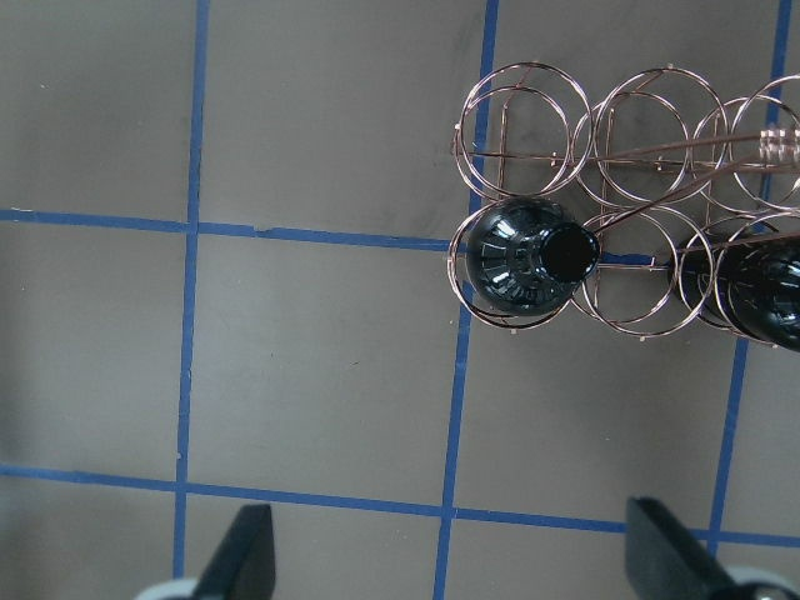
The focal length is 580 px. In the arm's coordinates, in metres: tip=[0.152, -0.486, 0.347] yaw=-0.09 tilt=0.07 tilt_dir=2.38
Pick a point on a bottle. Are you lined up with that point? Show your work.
Bottle: at (529, 253)
Going straight down, the gripper lands at: (440, 346)
Gap right in the image ≈ 0.041 m
Gap up in the image ≈ 0.074 m
Image right, in the arm's axes = (cos(yaw), sin(yaw)) = (cos(-0.09), sin(-0.09)) = (0.996, -0.090)
Image up, in the arm's axes = (-sin(yaw), cos(yaw)) = (0.090, 0.996)
Move = gap right × image right + gap up × image up = 0.041 × (0.996, -0.090) + 0.074 × (0.090, 0.996) = (0.047, 0.070) m
Goal = tip + move = (0.152, -0.486) + (0.047, 0.070) = (0.199, -0.416) m
Length of the move = √(0.047² + 0.070²) = 0.084 m
Lined up (within 0.02 m)? 0.084 ≥ 0.02, so no
